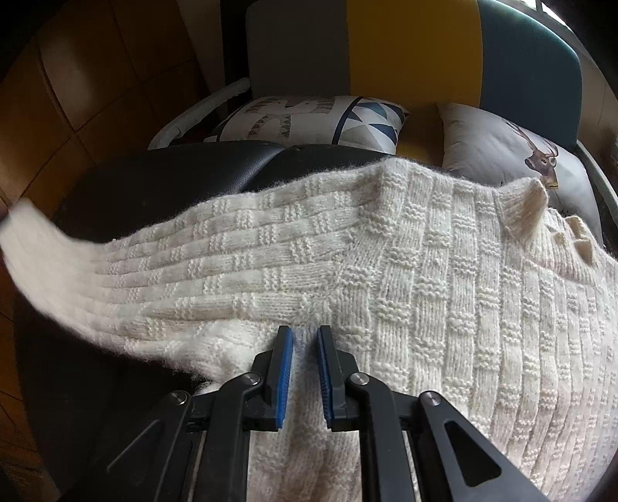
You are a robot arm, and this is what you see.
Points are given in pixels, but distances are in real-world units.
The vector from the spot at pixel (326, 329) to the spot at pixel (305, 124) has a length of 471 mm.
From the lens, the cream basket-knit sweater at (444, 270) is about 108 mm away.
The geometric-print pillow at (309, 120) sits 443 mm from the camera.
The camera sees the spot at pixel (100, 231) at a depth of 252 mm.
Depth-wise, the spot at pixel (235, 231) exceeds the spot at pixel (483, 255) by 46 mm.
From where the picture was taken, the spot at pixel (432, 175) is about 131 mm away.
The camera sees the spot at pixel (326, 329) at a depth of 105 mm.
